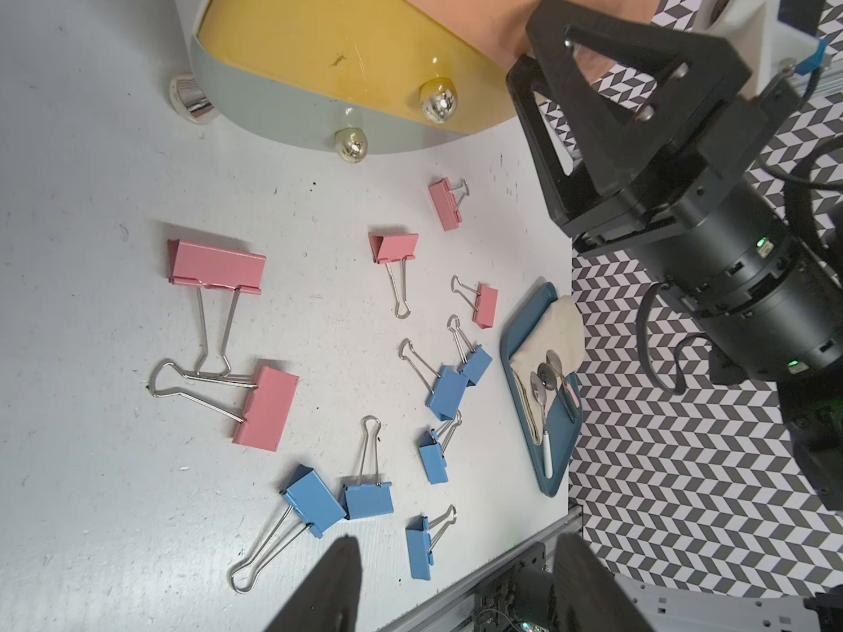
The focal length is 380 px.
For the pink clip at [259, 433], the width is 0.029 metres.
